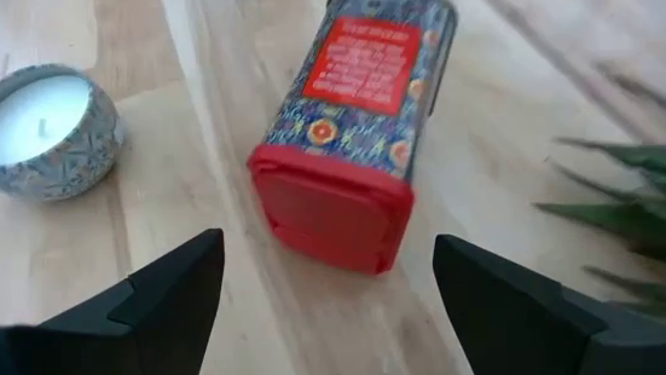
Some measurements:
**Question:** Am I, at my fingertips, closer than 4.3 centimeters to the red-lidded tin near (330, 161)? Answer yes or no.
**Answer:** Yes.

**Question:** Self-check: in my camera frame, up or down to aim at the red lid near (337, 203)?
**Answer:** Up.

